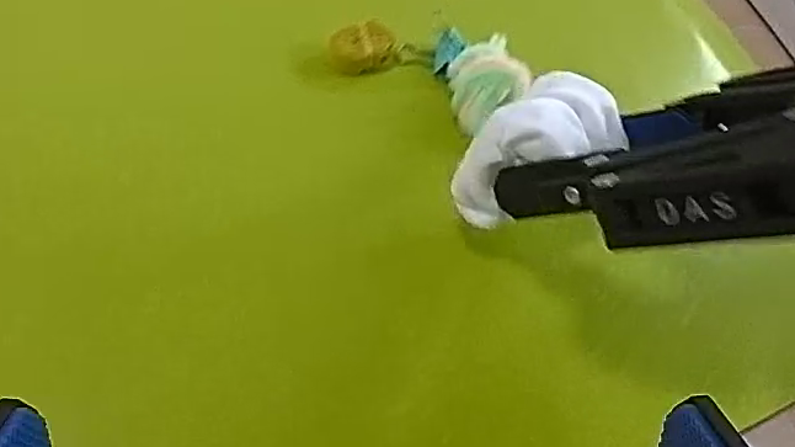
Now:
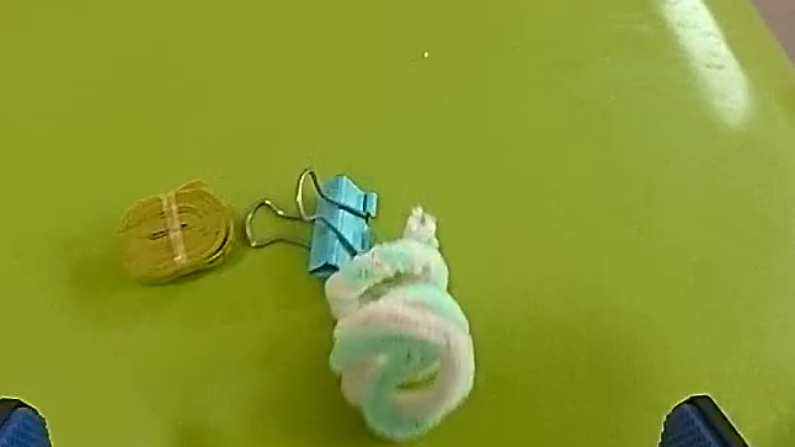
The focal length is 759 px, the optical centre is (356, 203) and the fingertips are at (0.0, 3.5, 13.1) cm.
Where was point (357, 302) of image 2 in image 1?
[463, 68]
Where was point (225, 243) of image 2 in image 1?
[390, 51]
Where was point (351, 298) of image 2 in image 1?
[460, 69]
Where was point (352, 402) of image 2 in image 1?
[465, 128]
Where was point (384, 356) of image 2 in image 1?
[483, 90]
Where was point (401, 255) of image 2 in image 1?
[486, 49]
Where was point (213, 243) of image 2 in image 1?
[385, 48]
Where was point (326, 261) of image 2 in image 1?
[444, 62]
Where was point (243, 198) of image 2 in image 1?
[397, 34]
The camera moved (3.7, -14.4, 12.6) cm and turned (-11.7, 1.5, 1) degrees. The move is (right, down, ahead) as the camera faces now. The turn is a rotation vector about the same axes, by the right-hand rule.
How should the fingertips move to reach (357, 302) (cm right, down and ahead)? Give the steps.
Same point in image 1: (463, 68)
Lens distortion: small
Corrected for the turn = (463, 68) rotated by (11.7, -1.5, -1) degrees = (445, -101)
Disparity in y = -101 − 302 = -403 px
Pixels from centre = -101 − 203 = -304 px
Depth = (focal length × move down − pixels from centre × move ahead) / disparity = (759 × (-14.4) − (-304) × 12.6) / (-403) = (-10929.6 − (-3830.4)) / (-403) = -7099.2 / (-403) = 17.6 cm
Right of the camera = (x − centre x) × depth / focal length = (357 − 356) × 17.6 / 759 = 0.0 cm
Down from the camera = (y − centre y) × depth / focal length = (302 − 203) × 17.6 / 759 = 2.3 cm
Offset = (right, down, depth) − fingertips = (0.0, 2.3, 17.6) − (0.0, 3.5, 13.1) = (0.0, -1.2, 4.5) cm
Between the fingers? no
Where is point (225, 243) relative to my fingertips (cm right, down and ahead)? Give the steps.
Same point in image 1: (390, 51)
Lens distortion: small
Corrected for the turn = (390, 51) rotated by (11.7, -1.5, -1) degrees = (367, -120)
Disparity in y = -120 − 243 = -363 px
Pixels from centre = -120 − 203 = -323 px
Depth = (focal length × move down − pixels from centre × move ahead) / disparity = (759 × (-14.4) − (-323) × 12.6) / (-363) = (-10929.6 − (-4069.8)) / (-363) = -6859.8 / (-363) = 18.9 cm
Right of the camera = (x − centre x) × depth / focal length = (225 − 356) × 18.9 / 759 = -3.3 cm
Down from the camera = (y − centre y) × depth / focal length = (243 − 203) × 18.9 / 759 = 1.0 cm
Offset = (right, down, depth) − fingertips = (-3.3, 1.0, 18.9) − (0.0, 3.5, 13.1) = (-3.3, -2.5, 5.8) cm
Between the fingers? no
